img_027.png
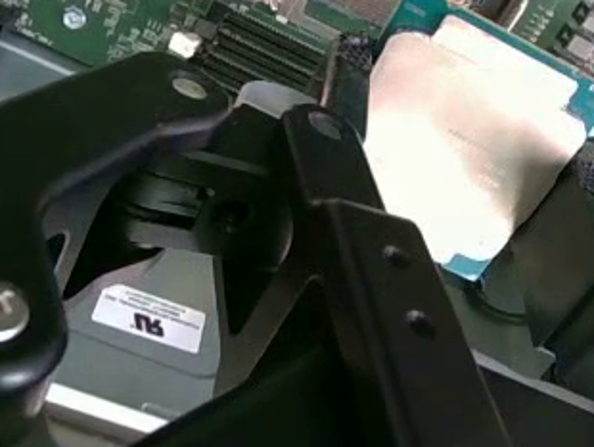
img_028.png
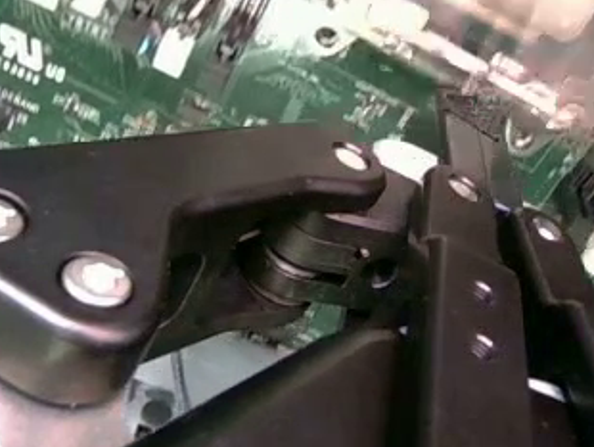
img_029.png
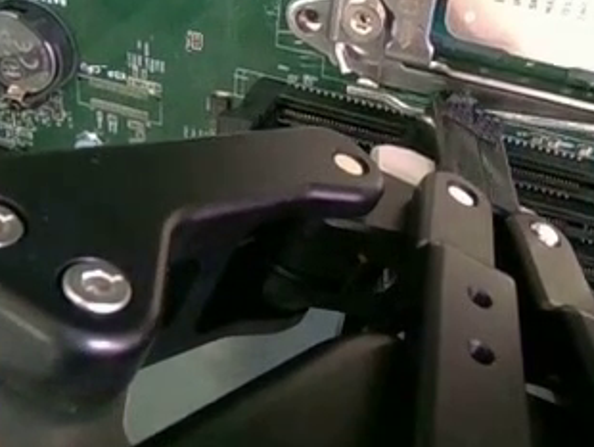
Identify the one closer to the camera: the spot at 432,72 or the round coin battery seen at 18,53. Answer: The spot at 432,72
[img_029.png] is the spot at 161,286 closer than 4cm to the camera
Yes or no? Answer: No
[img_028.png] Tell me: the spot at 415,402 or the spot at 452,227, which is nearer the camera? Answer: The spot at 415,402
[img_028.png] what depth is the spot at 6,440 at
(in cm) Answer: 7.1cm
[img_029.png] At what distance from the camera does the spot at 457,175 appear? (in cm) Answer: 12.3cm
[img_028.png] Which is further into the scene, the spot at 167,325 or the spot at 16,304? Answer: The spot at 167,325
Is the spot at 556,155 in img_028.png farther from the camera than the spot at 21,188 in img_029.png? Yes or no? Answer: Yes
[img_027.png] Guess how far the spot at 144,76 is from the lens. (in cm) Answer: 10.6cm
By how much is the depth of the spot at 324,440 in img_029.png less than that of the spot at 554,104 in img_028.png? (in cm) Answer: 10.1cm
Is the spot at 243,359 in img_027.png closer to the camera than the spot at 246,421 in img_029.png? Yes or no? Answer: No
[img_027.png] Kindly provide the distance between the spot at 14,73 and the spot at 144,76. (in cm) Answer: 19.1cm
